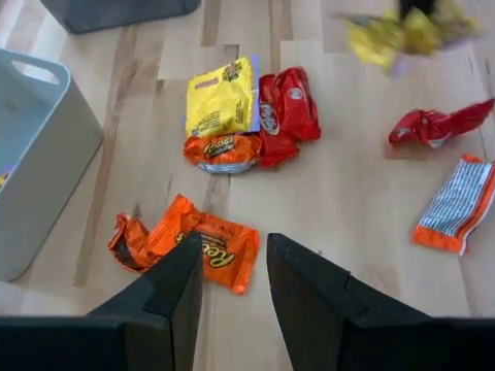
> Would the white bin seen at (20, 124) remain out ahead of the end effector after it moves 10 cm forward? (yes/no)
Yes.
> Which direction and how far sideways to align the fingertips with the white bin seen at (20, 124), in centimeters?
Left: 21.8 cm.
